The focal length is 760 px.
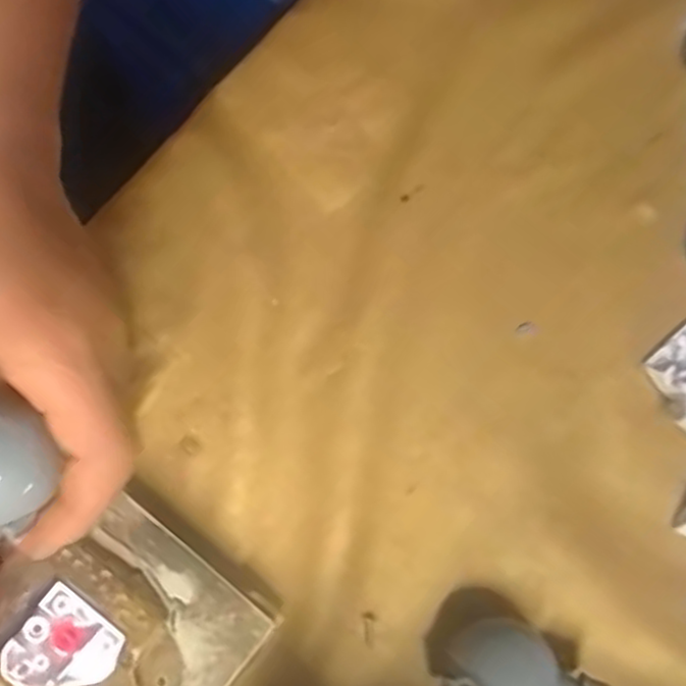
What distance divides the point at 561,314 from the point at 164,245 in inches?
6.32

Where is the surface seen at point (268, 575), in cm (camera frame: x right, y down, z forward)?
(-2.7, 8.5, 27.4)

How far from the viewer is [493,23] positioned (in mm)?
324

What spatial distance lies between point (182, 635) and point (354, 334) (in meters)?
0.126

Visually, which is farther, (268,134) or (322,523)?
(268,134)

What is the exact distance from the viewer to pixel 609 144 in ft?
1.077

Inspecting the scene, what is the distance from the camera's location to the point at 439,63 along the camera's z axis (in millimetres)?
317

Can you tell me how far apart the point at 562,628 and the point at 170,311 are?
7.57 inches

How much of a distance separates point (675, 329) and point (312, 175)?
158 mm

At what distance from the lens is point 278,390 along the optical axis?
29.0 cm

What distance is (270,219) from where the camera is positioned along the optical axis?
302 mm

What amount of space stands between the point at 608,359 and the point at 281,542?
0.147m

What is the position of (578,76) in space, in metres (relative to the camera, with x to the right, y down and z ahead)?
(0.099, -0.112, 0.329)

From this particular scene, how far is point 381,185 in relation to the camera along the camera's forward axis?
1.012ft

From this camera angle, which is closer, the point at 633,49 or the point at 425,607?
the point at 425,607

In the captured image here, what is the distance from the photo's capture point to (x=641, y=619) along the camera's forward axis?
29.3 cm

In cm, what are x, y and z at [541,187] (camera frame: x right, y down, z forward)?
(8.2, -6.4, 31.8)

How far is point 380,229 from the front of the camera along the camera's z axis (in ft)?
1.003

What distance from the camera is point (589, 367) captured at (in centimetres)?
30.5

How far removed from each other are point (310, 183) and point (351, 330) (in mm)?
63

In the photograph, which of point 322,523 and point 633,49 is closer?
point 322,523
